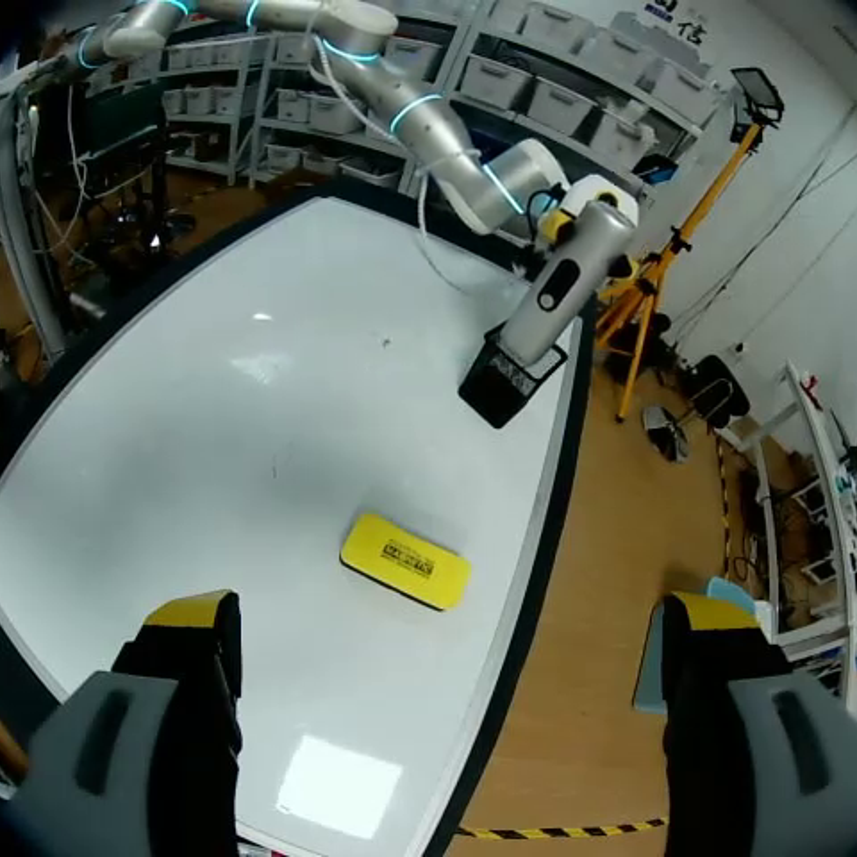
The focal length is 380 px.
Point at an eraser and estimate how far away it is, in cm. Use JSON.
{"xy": [404, 559], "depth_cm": 30.7}
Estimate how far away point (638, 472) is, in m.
1.644
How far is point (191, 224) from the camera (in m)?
1.532
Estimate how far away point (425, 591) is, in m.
0.298
